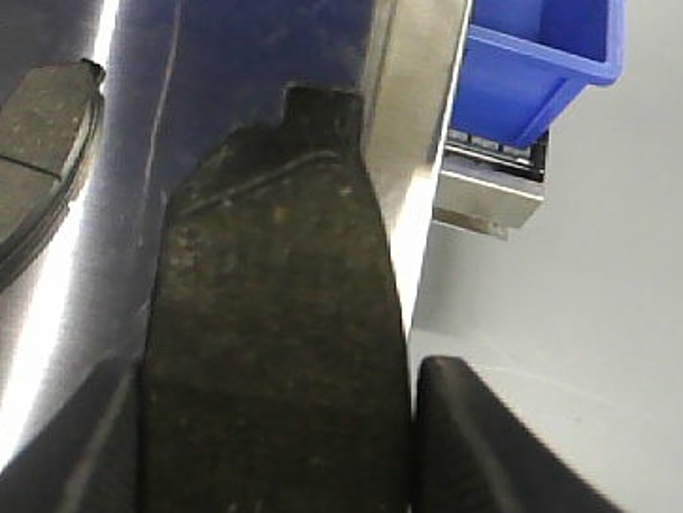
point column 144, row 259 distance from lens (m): 0.3
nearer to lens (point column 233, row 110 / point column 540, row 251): point column 233, row 110
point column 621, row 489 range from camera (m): 1.1
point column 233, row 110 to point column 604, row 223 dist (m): 1.0
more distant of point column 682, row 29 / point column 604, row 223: point column 682, row 29
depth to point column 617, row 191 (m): 1.3
